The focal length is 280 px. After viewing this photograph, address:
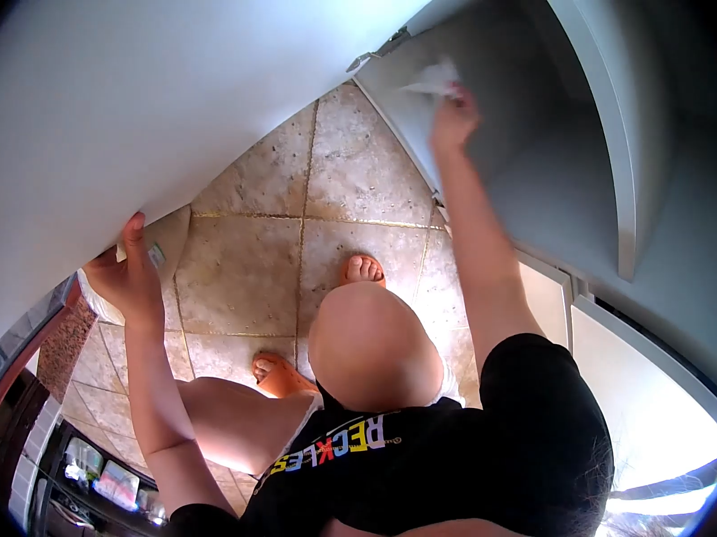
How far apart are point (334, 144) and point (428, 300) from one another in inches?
18.23

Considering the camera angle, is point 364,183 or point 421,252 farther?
point 421,252

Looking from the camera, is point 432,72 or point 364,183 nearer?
point 432,72

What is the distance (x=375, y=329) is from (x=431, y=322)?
1.886 feet

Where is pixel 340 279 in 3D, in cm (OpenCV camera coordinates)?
(-4.0, 2.4, 62.8)

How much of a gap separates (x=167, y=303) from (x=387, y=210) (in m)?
0.574

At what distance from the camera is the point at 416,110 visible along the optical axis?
1.269ft

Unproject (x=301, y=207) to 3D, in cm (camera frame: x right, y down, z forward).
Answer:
(-11.9, -12.7, 55.9)

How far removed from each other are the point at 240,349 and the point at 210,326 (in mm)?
103

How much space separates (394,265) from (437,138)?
1.188 ft

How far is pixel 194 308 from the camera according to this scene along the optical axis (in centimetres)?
56.8

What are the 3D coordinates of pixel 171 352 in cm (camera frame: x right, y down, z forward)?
(-49.9, 22.8, 59.5)

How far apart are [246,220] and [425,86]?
426mm

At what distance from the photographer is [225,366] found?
0.655m

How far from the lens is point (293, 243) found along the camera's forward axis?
1.900 ft

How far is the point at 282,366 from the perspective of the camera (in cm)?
65.1

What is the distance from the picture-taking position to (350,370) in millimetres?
246

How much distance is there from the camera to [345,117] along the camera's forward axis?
50.9 cm

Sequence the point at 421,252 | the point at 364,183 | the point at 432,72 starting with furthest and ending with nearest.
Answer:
the point at 421,252 → the point at 364,183 → the point at 432,72

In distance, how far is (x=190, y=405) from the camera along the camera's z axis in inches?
13.07

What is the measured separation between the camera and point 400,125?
40.8 centimetres

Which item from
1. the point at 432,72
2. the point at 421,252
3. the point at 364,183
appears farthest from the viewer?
the point at 421,252
